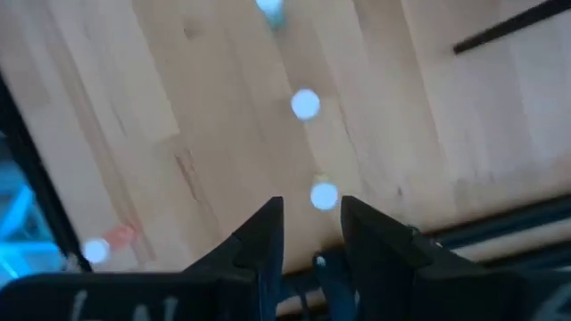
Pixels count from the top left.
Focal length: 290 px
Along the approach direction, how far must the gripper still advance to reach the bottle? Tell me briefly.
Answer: Close to 15.7 cm.
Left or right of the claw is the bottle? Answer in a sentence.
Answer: The answer is right.
